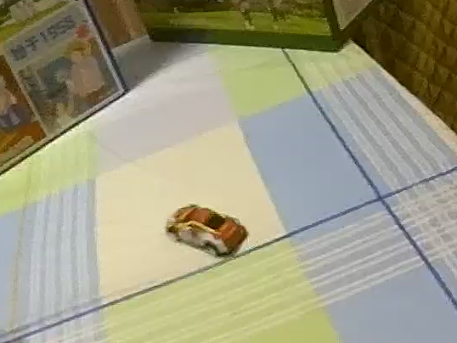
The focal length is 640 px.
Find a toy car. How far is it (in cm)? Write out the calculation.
Position in the image: (194, 225)
Edges: (171, 217), (242, 242)
Apparent size = √((242 − 171)² + (242 − 217)²) = 75 px
True size ≈ 5.9 cm
Distance = focal length × true size ÷ apparent size = 640 × 5.9 ÷ 75 = 50.3 cm
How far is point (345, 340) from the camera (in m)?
0.372
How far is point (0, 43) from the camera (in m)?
0.613
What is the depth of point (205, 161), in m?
0.562
